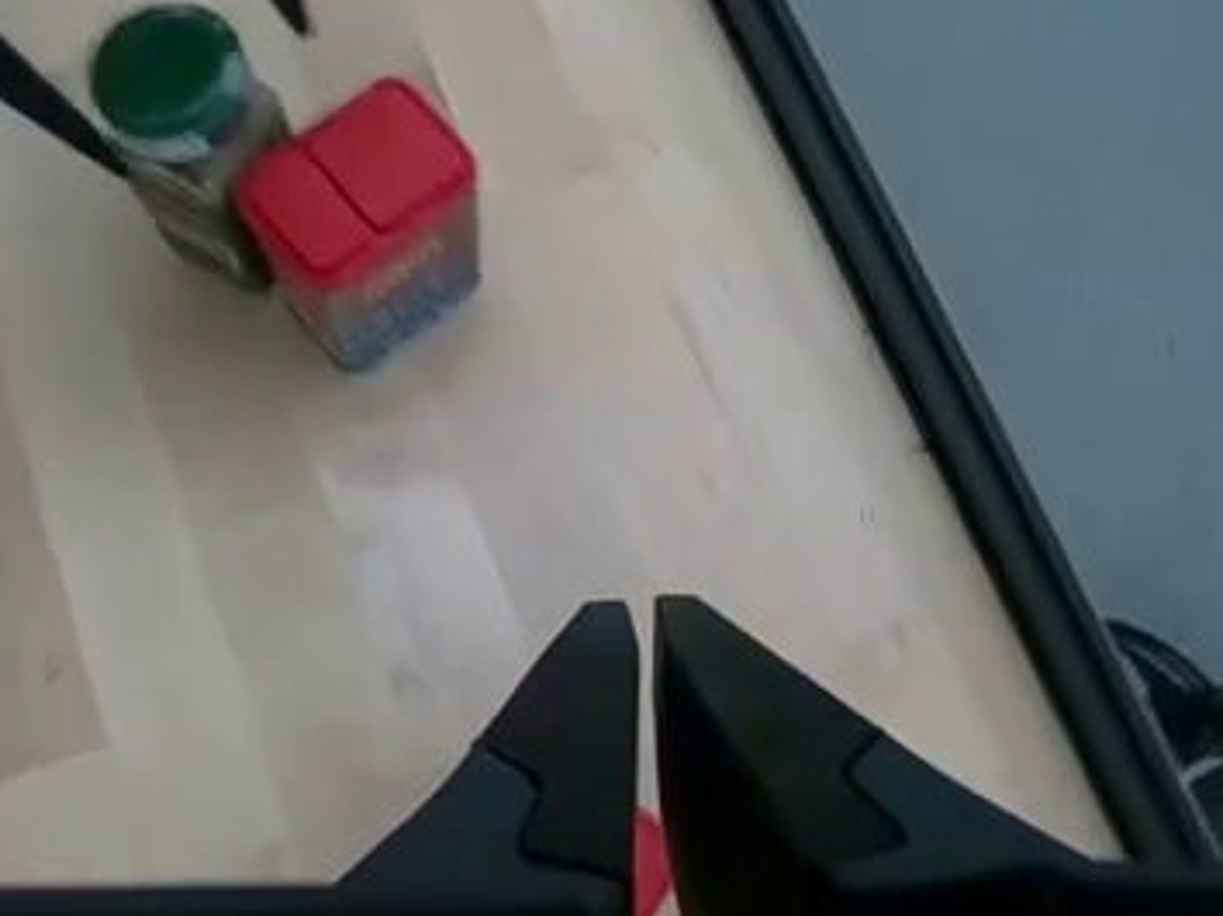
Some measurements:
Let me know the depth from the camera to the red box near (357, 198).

roughly 32.9 centimetres

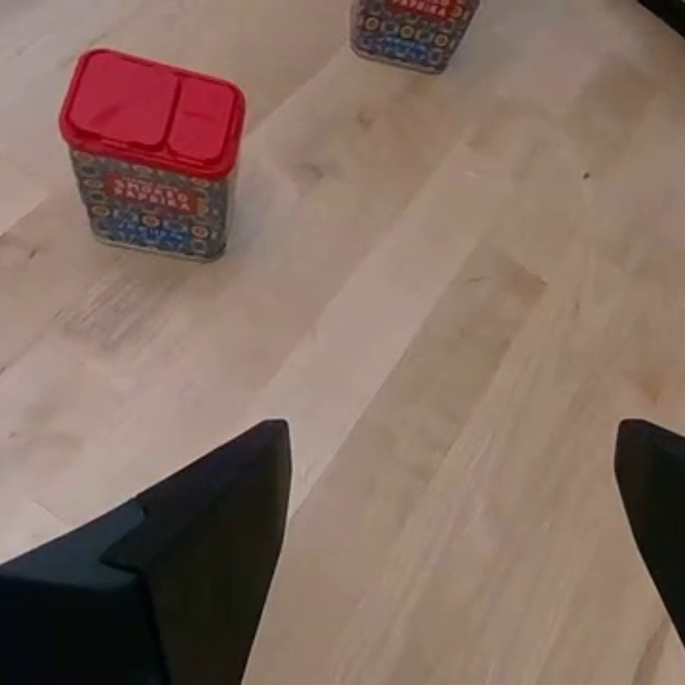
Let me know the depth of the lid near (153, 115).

roughly 23.9 centimetres

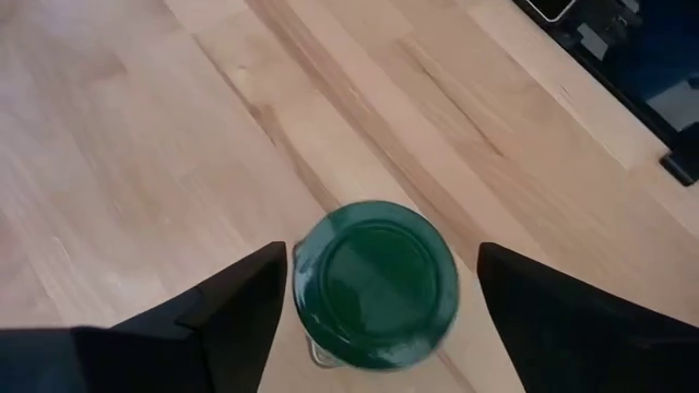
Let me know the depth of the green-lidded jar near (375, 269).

roughly 9.2 centimetres

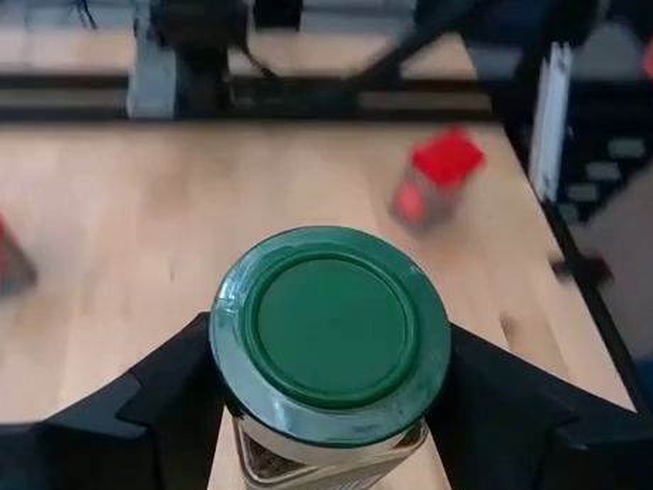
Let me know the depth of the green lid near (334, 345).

roughly 8.2 centimetres

